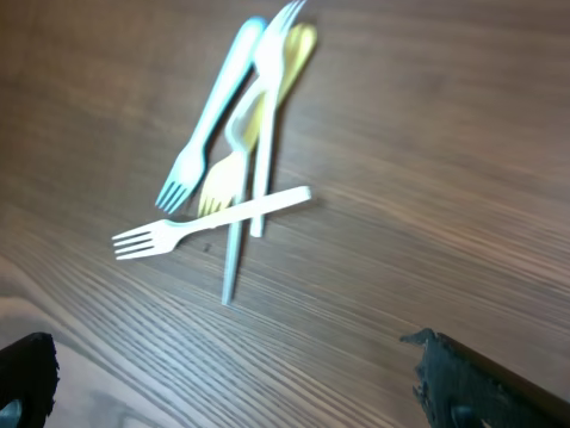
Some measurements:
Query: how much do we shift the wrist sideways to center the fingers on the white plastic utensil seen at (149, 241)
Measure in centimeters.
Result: Left by 7.6 centimeters
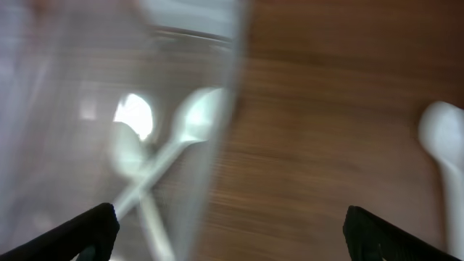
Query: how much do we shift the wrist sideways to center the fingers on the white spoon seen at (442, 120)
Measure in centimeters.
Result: Right by 18.7 centimeters
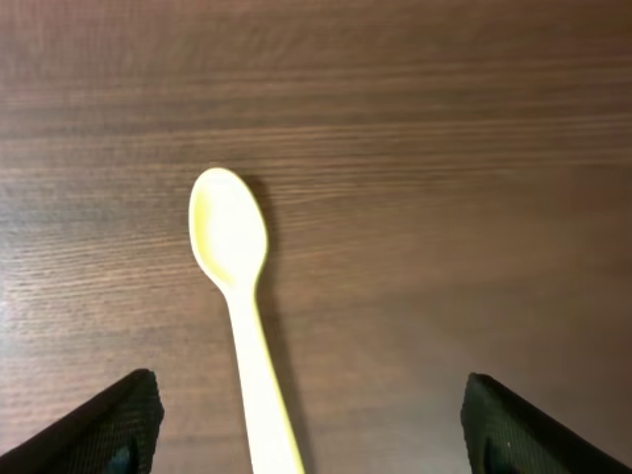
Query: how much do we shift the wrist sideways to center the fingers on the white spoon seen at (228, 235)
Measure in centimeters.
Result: Left by 3.7 centimeters
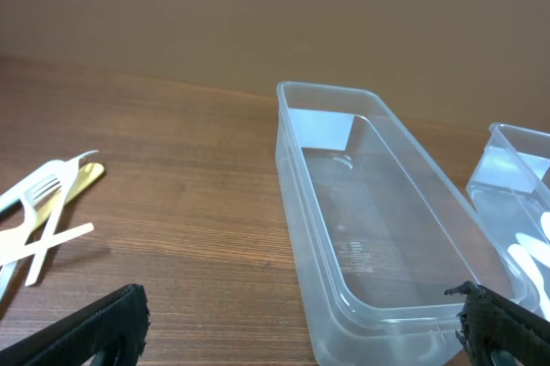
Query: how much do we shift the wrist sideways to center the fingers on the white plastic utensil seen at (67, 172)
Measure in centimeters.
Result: Left by 23.9 centimeters
